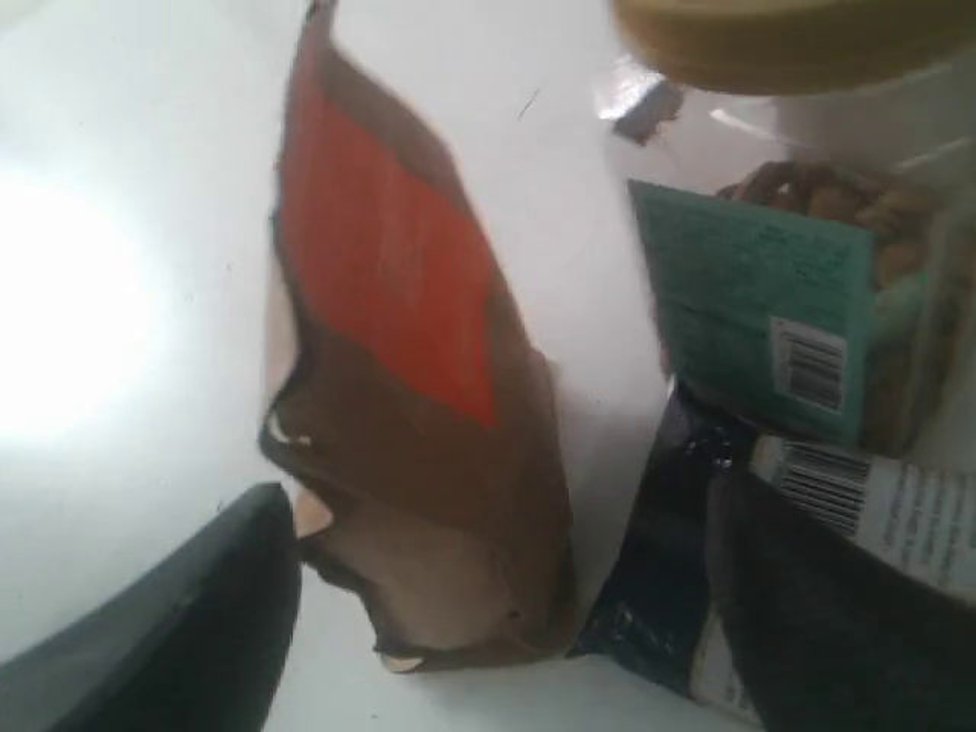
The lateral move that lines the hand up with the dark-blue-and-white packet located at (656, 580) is 2 inches right.
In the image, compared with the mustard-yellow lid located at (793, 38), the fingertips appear lower.
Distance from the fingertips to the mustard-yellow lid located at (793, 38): 4 inches.
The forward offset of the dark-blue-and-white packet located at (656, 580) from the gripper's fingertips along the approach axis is 3 inches.
